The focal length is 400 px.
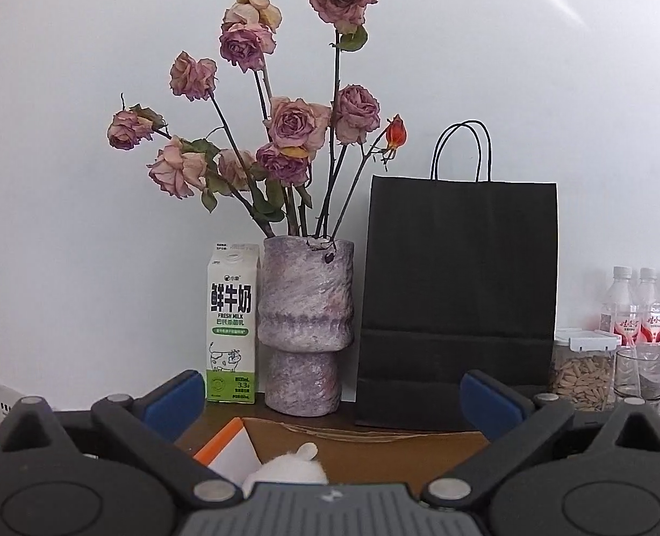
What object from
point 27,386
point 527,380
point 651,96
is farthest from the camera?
point 27,386

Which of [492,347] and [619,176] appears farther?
[619,176]

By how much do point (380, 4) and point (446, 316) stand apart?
0.55 metres

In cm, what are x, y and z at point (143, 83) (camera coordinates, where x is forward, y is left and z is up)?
(69.1, 37.8, 37.6)

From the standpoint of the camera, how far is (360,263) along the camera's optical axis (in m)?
0.58

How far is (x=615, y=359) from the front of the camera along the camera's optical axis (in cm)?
43.4

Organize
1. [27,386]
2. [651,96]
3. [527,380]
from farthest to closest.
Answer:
1. [27,386]
2. [651,96]
3. [527,380]

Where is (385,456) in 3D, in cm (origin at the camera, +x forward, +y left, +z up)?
(29.7, -4.4, -15.2)

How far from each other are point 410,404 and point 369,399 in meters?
0.05

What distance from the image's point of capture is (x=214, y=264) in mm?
555

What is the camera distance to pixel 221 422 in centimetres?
47.5

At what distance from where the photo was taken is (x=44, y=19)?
0.77 meters

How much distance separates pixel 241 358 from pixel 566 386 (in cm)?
45.0

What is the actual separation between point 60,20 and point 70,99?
318 mm

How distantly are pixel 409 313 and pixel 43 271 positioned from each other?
78.5cm

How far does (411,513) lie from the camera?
5.2 cm

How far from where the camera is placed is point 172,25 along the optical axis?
68.2cm

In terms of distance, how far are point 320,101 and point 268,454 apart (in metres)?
0.54

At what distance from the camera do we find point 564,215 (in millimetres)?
553

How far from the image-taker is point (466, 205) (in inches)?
19.41

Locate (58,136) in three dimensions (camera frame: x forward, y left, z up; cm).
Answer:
(73.4, 62.3, 30.4)

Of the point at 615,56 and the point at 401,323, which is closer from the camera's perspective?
the point at 401,323

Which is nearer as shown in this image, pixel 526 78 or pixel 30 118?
pixel 526 78
